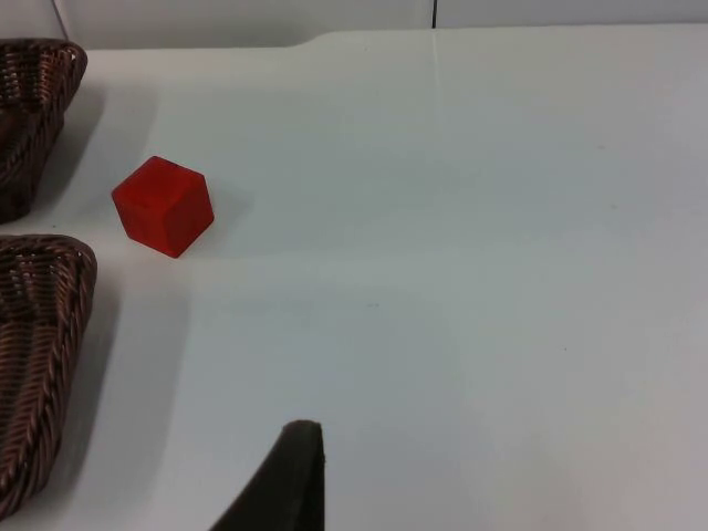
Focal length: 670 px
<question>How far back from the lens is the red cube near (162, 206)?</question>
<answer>49.4 cm</answer>
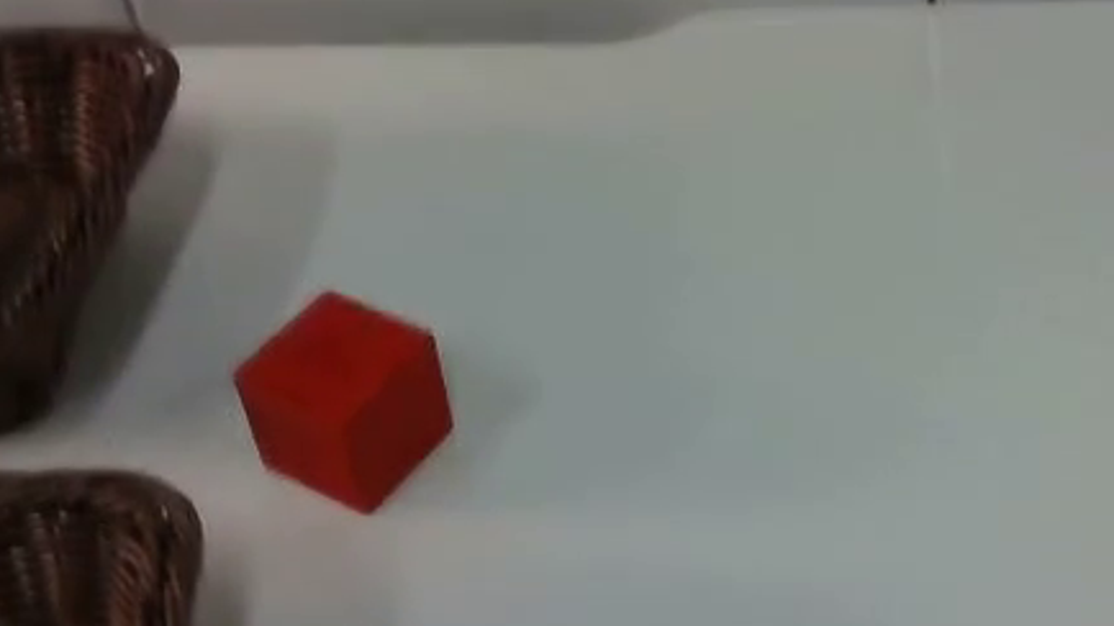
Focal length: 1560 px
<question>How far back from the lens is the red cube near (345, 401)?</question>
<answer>52.9 cm</answer>
